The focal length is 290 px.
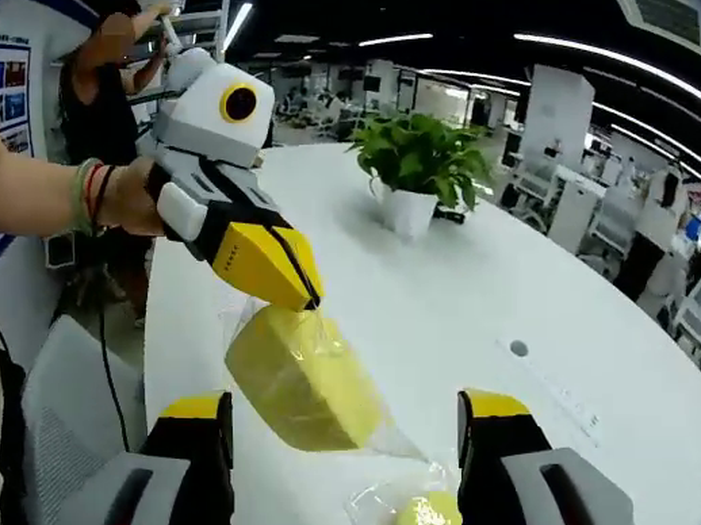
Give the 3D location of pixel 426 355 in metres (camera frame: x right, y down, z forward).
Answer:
(0.124, 0.149, 0.434)

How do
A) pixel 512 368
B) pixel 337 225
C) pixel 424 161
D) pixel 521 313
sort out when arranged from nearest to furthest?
pixel 512 368 < pixel 521 313 < pixel 424 161 < pixel 337 225

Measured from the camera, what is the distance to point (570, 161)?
357.1 cm

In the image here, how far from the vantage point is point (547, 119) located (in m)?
3.718

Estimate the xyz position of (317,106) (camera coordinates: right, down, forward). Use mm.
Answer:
(-707, -3433, 5580)

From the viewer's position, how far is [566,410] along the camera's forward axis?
0.324 meters

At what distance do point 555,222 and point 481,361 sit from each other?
9.333 ft

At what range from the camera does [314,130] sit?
18.118ft

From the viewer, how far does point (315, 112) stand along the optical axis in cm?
561.9

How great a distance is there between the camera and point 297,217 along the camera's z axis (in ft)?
2.693

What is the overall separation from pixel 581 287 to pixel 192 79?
0.929 m

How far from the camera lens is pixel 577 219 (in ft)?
7.215

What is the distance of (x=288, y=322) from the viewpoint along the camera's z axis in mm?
136

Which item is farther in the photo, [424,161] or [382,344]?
[424,161]

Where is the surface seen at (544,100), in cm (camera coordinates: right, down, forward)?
(350.7, -293.9, 365.2)

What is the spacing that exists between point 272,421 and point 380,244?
59.7cm

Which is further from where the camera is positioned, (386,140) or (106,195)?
(386,140)

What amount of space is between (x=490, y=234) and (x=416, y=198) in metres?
0.327

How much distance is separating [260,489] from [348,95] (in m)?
6.771

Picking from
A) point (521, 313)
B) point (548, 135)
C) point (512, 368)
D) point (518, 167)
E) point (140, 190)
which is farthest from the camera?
point (548, 135)

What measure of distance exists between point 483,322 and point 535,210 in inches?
113.91

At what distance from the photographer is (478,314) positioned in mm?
520

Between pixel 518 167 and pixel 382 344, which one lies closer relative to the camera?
pixel 382 344
